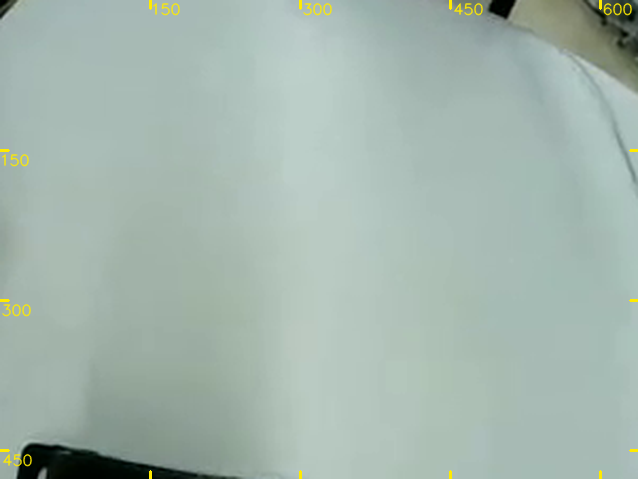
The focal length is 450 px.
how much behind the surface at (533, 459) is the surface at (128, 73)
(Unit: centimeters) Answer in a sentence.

I'd say 8.7 cm.

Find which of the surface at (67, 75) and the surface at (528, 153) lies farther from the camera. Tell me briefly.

The surface at (528, 153), by depth.

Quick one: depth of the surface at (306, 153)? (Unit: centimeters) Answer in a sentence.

The depth is 27.9 cm.

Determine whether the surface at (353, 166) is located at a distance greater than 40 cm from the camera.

no

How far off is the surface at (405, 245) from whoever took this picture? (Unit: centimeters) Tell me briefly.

25.8 cm from the camera.

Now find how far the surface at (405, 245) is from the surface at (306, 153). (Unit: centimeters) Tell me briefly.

Roughly 8.1 cm.

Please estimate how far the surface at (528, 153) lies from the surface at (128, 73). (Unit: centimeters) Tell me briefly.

Just about 30.8 cm.

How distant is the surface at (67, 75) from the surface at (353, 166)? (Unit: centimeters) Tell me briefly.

Straight line: 21.9 cm.

